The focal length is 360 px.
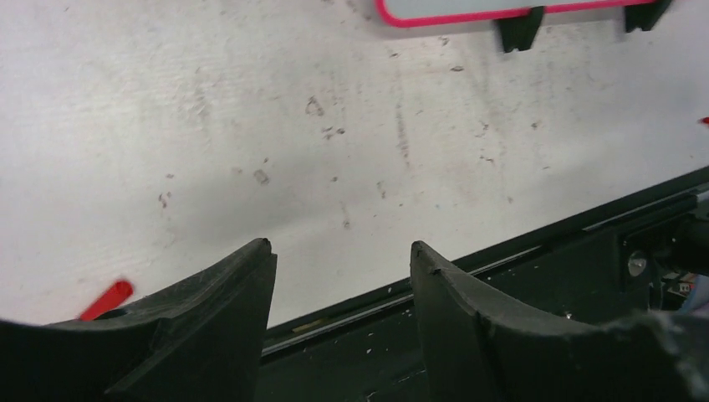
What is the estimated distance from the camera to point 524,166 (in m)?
0.326

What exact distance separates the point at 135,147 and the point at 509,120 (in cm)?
28.5

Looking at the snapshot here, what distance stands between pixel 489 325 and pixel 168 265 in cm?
22.1

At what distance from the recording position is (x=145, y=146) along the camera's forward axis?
21.6 centimetres

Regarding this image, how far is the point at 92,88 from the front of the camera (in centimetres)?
20.2

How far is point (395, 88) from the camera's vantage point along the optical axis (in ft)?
0.881

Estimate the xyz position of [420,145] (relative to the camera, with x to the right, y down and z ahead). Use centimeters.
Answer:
(5.3, -4.7, 28.3)

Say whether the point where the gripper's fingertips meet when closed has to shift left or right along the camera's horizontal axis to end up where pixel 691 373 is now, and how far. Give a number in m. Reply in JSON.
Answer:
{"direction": "right", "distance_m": 0.034}

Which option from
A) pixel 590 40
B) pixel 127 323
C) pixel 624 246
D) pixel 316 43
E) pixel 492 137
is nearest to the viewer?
pixel 127 323

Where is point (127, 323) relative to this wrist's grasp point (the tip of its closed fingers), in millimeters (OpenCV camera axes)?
(-33, 3, -89)

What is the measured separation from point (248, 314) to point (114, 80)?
0.176 m

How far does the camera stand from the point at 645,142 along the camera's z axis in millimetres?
382

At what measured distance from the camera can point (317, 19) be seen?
24.0 cm

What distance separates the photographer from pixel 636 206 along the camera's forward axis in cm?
39.6

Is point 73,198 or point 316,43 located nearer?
point 73,198

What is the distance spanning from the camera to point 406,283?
30.1 centimetres

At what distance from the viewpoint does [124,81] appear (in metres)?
0.207

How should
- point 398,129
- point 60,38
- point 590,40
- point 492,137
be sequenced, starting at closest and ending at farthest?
point 60,38 < point 398,129 < point 492,137 < point 590,40

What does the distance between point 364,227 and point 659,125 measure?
0.355 m

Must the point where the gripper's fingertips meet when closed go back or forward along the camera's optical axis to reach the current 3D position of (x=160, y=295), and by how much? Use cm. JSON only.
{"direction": "back", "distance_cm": 6.2}

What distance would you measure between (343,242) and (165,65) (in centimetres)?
16.3

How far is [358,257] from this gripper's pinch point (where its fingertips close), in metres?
0.133

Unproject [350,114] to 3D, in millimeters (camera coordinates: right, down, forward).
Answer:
(-1, -65, 259)

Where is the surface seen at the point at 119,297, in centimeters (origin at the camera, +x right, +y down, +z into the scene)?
(-14.5, 5.7, 22.3)

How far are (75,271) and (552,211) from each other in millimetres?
384

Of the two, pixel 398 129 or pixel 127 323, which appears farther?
pixel 398 129

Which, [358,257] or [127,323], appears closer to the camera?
[127,323]
